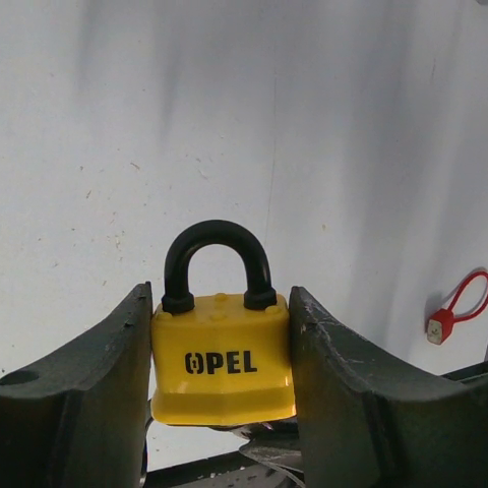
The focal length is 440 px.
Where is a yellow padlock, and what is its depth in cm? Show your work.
Location: (218, 332)
Edge pixels: (223, 221), (223, 425)
Span in pixels = 425 - 221 = 204 px
Real span: about 6.4 cm
Distance = focal length * real span / span in pixels = 440 * 6.4 / 204 = 13.8 cm
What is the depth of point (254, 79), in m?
0.339
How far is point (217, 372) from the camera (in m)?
0.133
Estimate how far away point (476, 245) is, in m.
0.557
